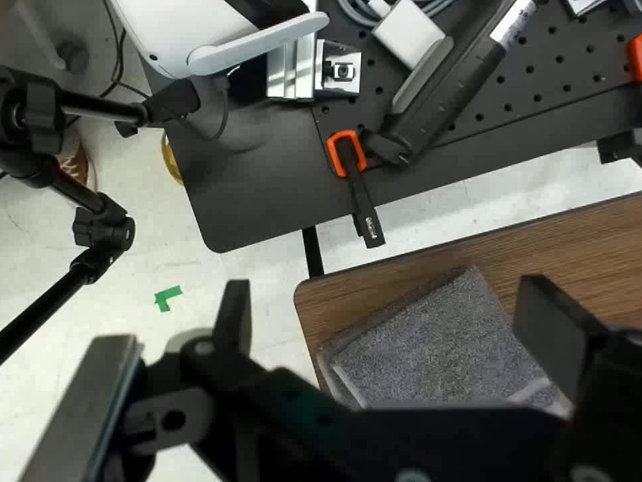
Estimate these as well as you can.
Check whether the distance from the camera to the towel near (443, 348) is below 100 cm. Yes
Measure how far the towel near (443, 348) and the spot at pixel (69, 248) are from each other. 110.9 cm
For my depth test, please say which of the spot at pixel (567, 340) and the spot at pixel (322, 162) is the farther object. The spot at pixel (322, 162)
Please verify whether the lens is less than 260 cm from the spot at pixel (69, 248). Yes
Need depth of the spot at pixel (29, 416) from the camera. 136.5 cm
